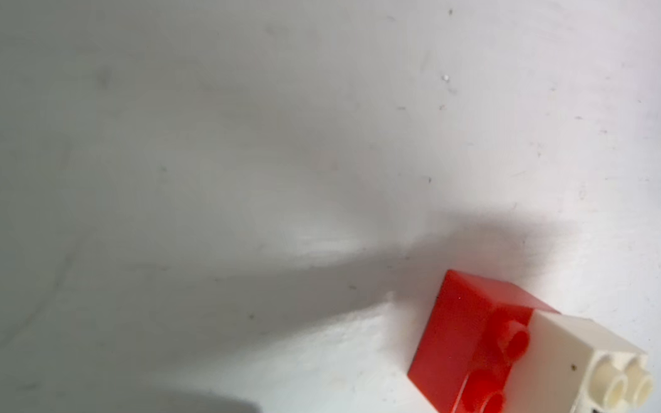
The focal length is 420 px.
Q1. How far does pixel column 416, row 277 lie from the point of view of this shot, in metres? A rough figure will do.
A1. Looks like 0.11 m.

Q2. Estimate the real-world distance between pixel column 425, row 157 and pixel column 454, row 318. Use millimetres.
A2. About 41 mm.

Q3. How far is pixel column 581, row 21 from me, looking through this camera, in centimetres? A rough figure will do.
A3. Approximately 10 cm.

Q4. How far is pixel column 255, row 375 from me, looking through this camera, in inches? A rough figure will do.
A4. 4 in, roughly.

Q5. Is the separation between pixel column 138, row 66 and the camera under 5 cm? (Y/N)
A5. N

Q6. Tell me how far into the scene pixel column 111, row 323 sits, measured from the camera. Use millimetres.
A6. 84 mm, roughly.

